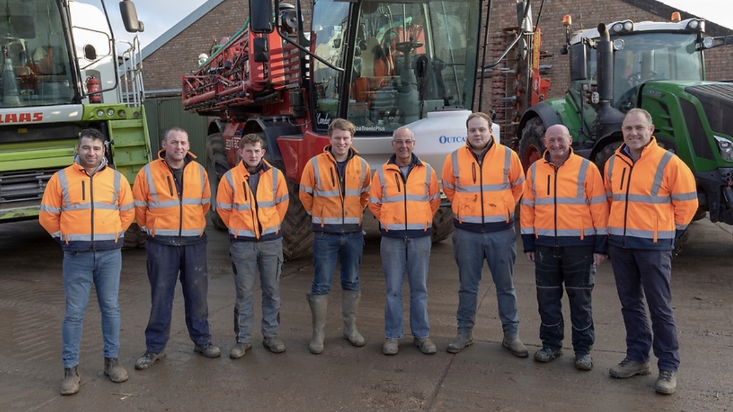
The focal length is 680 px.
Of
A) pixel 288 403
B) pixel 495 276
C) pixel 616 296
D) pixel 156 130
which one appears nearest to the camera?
pixel 288 403

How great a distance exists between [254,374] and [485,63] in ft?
15.1

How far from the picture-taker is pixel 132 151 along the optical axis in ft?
27.2

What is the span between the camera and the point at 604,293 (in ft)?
21.0

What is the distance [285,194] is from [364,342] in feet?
4.18

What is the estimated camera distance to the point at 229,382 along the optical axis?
177 inches

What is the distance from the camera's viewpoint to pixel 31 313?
6234 mm

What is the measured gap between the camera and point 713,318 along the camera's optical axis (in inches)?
220

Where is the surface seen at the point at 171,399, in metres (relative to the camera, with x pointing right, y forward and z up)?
(-1.21, 4.23, -1.20)

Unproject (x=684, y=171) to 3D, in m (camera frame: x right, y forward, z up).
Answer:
(1.94, 4.19, 0.21)

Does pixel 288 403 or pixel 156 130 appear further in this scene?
pixel 156 130

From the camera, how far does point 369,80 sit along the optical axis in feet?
22.7

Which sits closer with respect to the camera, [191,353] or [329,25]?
[191,353]

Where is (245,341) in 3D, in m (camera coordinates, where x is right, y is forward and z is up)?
(-0.89, 5.03, -1.00)

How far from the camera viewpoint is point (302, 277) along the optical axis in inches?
285

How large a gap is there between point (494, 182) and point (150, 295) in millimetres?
3767

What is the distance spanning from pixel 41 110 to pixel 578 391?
663cm

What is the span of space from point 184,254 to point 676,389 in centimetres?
335

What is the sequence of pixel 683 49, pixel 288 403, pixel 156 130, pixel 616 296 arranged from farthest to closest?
1. pixel 156 130
2. pixel 683 49
3. pixel 616 296
4. pixel 288 403

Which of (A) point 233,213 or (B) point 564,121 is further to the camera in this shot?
(B) point 564,121

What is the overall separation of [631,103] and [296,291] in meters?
4.66

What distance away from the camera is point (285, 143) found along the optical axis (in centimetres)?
768

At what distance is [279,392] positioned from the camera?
4304 millimetres
